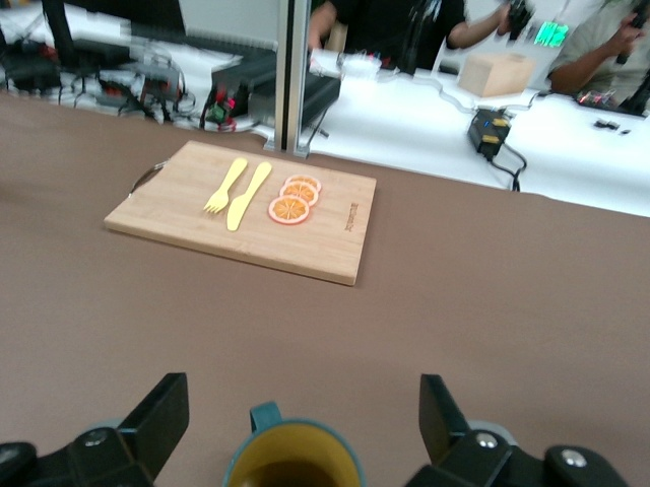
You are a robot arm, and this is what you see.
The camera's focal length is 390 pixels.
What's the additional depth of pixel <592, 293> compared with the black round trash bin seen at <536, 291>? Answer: The camera can't see the black round trash bin from here.
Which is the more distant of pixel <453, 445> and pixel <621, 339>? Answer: pixel <621, 339>
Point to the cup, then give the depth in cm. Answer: <295, 462>, 25.5 cm
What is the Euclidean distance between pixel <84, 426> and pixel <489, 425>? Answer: 35.1 cm
